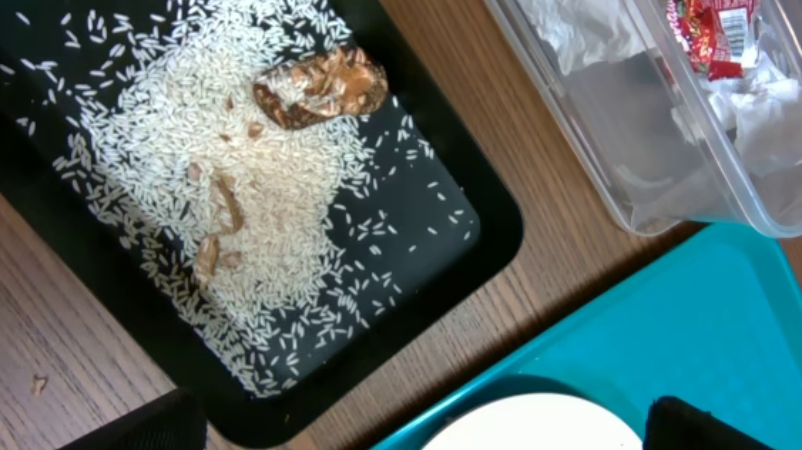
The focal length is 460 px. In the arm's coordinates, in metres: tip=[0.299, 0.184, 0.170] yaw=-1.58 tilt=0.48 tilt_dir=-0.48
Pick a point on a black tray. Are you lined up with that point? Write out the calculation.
Black tray: pixel (259, 422)
Spot straight below the gripper: (356, 299)
Gap right in the picture ≈ -0.051 m
Gap up in the picture ≈ -0.061 m
Picture right, in the arm's axes = (cos(yaw), sin(yaw)) = (cos(-1.58), sin(-1.58)) = (-0.009, -1.000)
Picture up, in the arm's axes = (-sin(yaw), cos(yaw)) = (1.000, -0.009)
Move = gap right * picture right + gap up * picture up = -0.051 * (-0.009, -1.000) + (-0.061) * (1.000, -0.009) = (-0.061, 0.052) m
New position = tip + move = (0.299, 0.184) + (-0.061, 0.052) = (0.238, 0.236) m
Length of the move = sqrt((-0.061)^2 + 0.052^2) = 0.080 m
Lined up (within 0.02 m)? 0.080 >= 0.02, so no
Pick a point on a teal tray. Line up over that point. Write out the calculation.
Teal tray: pixel (700, 333)
Spot straight below the gripper: (356, 299)
Gap right in the picture ≈ 0.235 m
Gap up in the picture ≈ -0.029 m
Picture right, in the arm's axes = (cos(yaw), sin(yaw)) = (cos(-1.58), sin(-1.58)) = (-0.009, -1.000)
Picture up, in the arm's axes = (-sin(yaw), cos(yaw)) = (1.000, -0.009)
Move = gap right * picture right + gap up * picture up = 0.235 * (-0.009, -1.000) + (-0.029) * (1.000, -0.009) = (-0.031, -0.235) m
New position = tip + move = (0.299, 0.184) + (-0.031, -0.235) = (0.268, -0.051) m
Length of the move = sqrt((-0.031)^2 + (-0.235)^2) = 0.237 m
Already lined up (within 0.02 m)? 0.237 >= 0.02, so no
